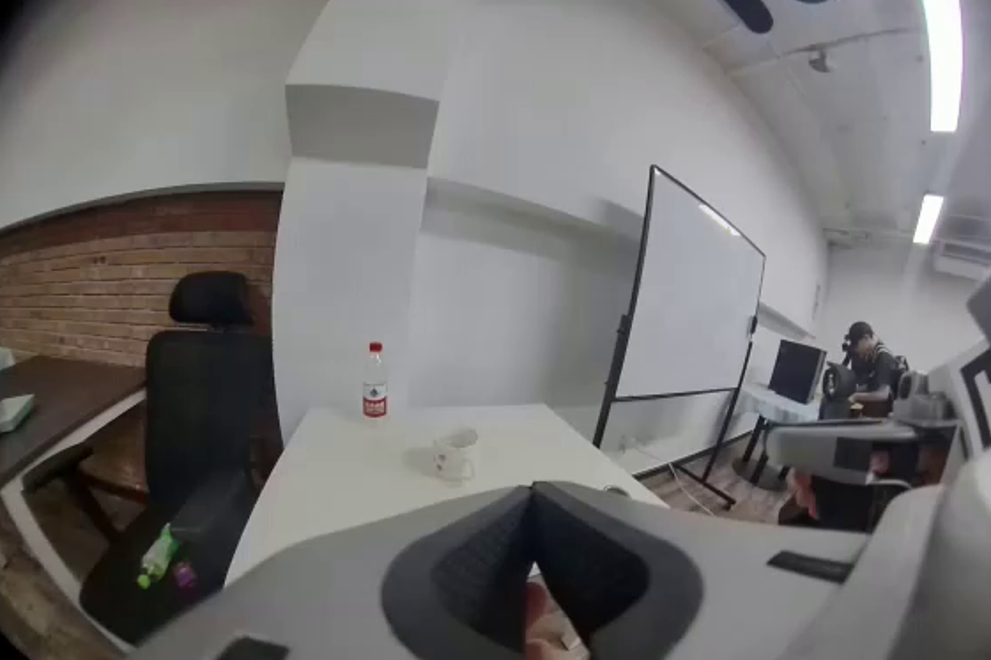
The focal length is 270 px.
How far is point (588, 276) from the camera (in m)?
1.13
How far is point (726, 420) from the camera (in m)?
1.55
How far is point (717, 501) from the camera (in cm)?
154.8
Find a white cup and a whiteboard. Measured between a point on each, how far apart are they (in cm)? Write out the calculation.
White cup: pixel (455, 452), depth ≈ 47.8 cm
Whiteboard: pixel (699, 278), depth ≈ 100.3 cm
Gap across the image ≈ 105.8 cm
Depth gap = 100.3 − 47.8 = 52.5 cm
Distance = √(gap across the image² + depth gap²) = √(105.8² + 52.5²) = 118.1 cm
